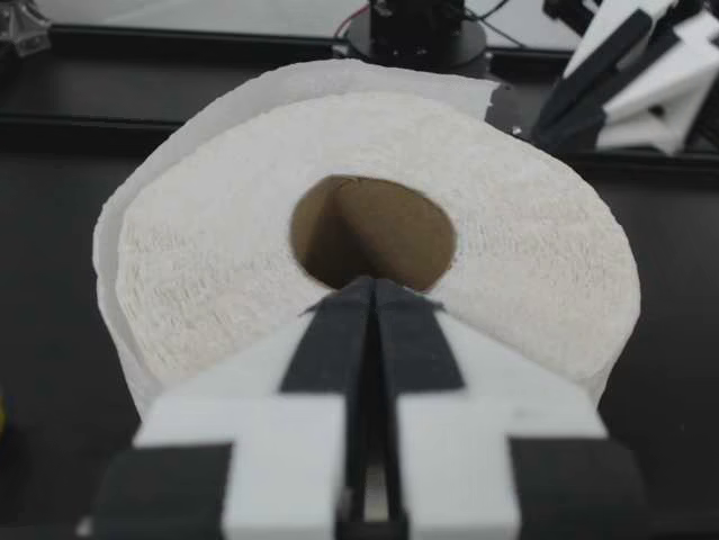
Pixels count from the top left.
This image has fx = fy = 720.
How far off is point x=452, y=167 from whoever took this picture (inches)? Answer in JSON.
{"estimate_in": 8.3}
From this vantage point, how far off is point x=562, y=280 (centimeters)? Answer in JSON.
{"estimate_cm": 18.1}
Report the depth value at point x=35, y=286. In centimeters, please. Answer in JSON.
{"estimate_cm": 51.4}
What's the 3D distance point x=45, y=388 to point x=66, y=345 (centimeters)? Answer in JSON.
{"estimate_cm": 3.4}
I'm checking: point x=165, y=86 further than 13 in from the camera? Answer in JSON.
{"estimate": true}
